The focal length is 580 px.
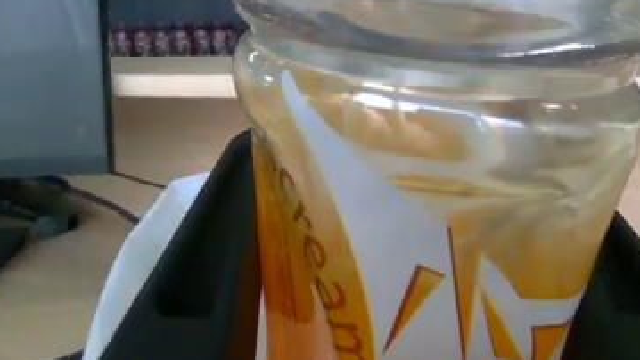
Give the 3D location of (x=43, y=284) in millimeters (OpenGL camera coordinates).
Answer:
(-241, -91, -527)

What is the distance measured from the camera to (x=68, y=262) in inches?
22.28

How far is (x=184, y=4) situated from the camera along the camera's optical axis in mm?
2012

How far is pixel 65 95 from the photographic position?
18.83 inches

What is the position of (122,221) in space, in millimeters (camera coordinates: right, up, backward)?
(-215, -46, -650)

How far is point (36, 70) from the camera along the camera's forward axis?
1.568 feet

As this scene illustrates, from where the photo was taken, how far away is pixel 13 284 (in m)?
0.530

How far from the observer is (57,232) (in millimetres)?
616

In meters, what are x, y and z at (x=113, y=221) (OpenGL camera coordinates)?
(-0.225, -0.046, -0.651)

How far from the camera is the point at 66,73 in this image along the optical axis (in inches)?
18.79

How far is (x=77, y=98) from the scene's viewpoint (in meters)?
0.478

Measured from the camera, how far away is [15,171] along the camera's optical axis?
0.485 metres

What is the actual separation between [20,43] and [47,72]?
0.031 meters

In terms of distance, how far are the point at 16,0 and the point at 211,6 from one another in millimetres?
1584
